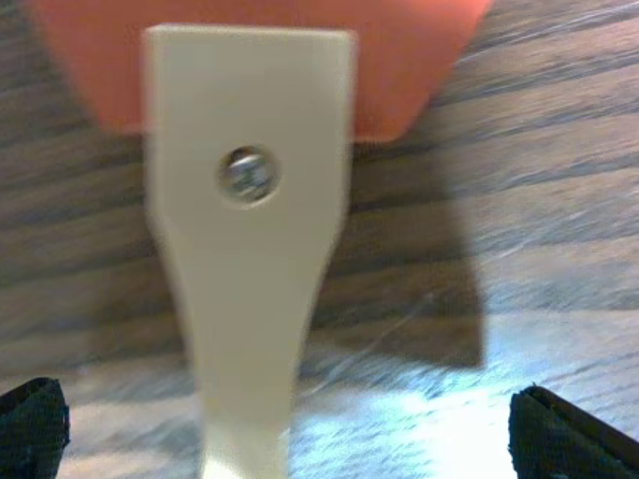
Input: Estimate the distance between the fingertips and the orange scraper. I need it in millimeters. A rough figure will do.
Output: About 64 millimeters.
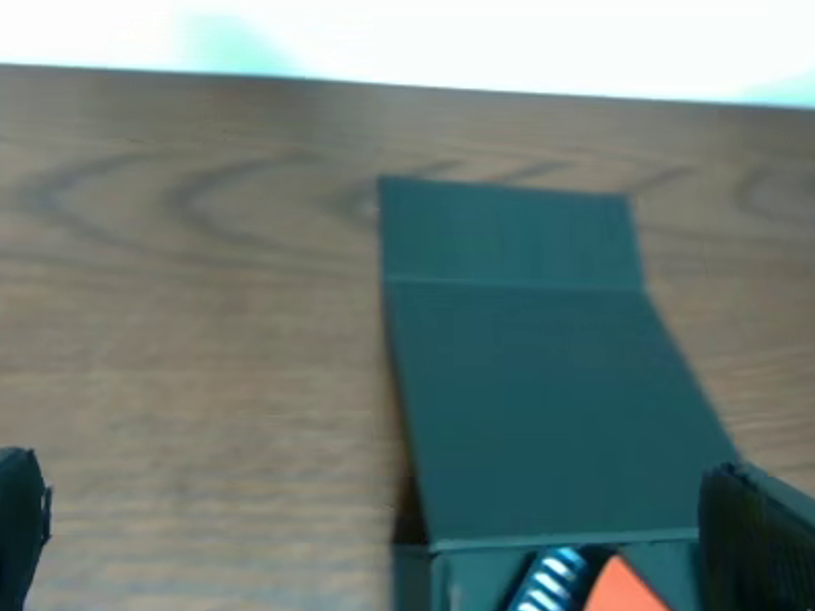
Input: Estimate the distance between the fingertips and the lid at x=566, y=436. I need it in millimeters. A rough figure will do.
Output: About 313 millimeters.
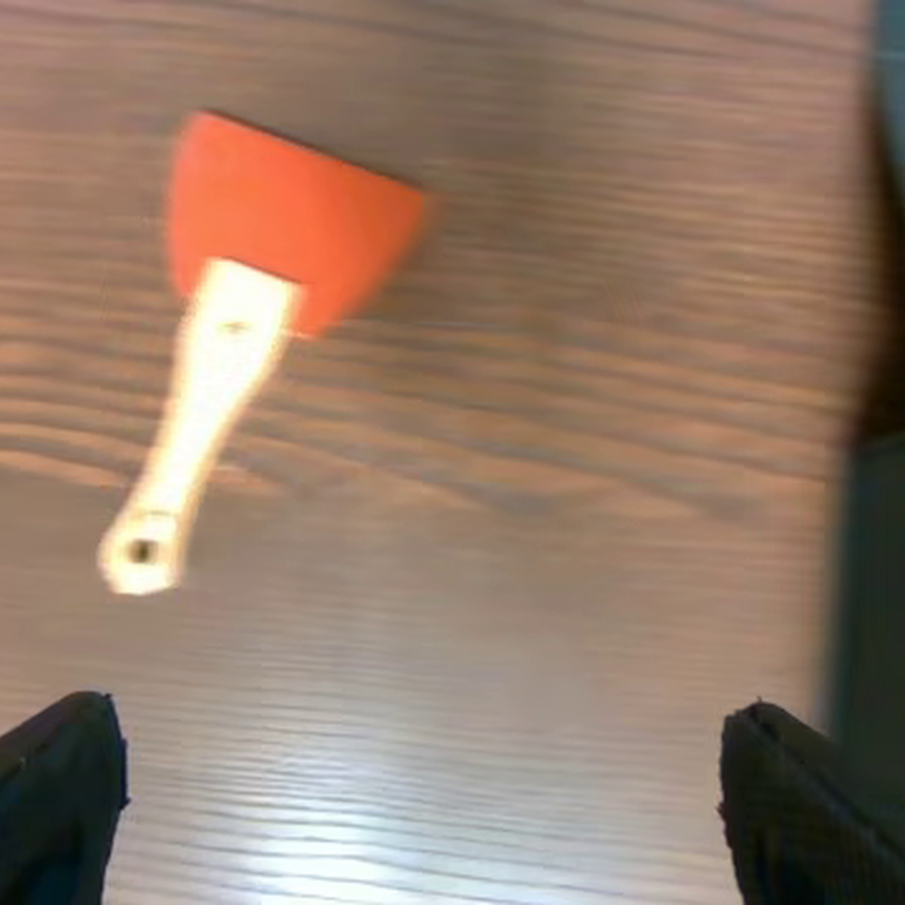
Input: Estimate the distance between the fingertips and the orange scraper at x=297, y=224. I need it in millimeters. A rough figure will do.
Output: About 260 millimeters.
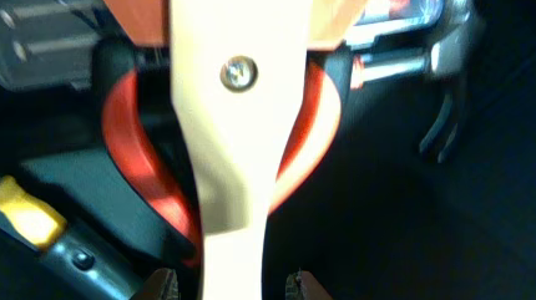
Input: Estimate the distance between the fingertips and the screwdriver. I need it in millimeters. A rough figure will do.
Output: About 60 millimeters.
